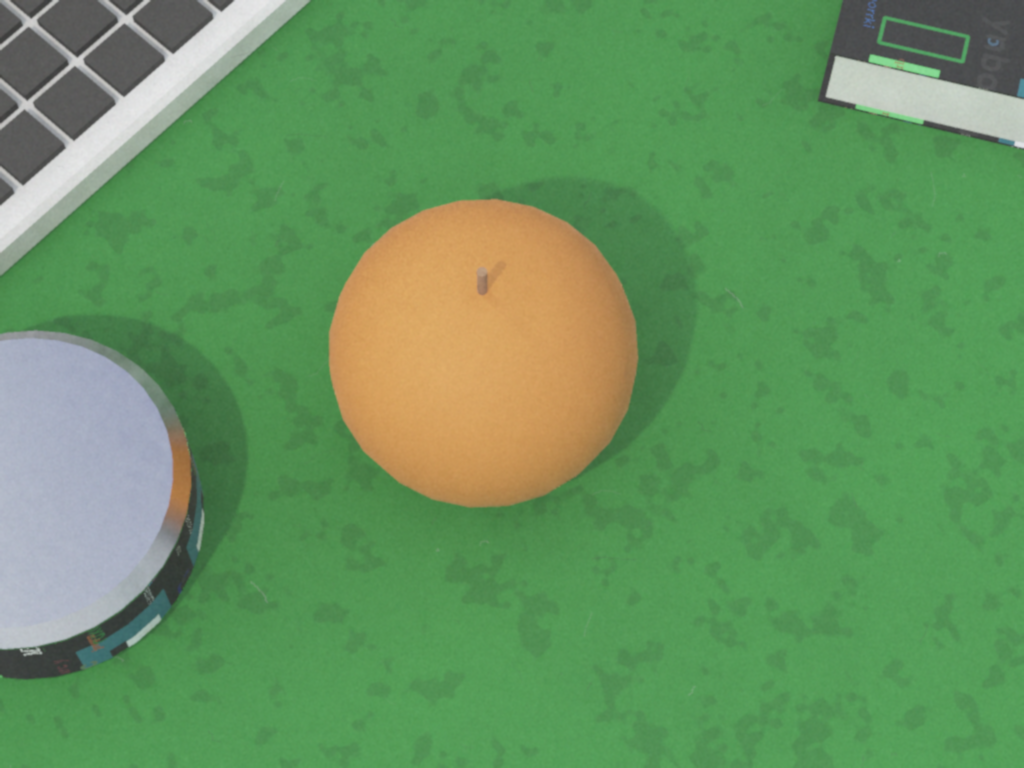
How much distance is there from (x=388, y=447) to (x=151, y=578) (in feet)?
0.218

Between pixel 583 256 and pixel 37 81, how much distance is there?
0.174 metres

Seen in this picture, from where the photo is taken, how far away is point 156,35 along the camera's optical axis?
0.627m

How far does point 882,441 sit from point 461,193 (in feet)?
0.445

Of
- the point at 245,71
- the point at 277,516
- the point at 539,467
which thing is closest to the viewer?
the point at 539,467

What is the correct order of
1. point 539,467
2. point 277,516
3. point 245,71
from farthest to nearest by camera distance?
point 245,71 > point 277,516 > point 539,467

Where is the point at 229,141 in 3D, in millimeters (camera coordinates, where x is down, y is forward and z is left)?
(-69, 633, 80)

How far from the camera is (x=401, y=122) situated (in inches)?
25.03

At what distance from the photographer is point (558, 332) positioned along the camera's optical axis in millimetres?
535

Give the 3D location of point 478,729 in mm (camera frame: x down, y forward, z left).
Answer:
(87, 565, 8)

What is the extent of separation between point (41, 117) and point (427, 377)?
15.9 centimetres

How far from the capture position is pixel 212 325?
61.0cm

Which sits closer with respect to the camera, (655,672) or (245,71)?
(655,672)

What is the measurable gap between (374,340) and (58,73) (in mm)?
148

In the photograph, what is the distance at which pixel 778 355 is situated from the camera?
607 mm

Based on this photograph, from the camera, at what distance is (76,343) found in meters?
0.570

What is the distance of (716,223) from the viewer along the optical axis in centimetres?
62.3

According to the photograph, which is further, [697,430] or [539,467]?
[697,430]

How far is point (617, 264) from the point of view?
618mm

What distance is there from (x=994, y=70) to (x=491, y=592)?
19.9cm

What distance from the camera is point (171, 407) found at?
56.6cm

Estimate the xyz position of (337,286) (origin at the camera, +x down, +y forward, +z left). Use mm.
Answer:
(-27, 615, 48)

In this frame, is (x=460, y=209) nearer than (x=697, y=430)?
Yes
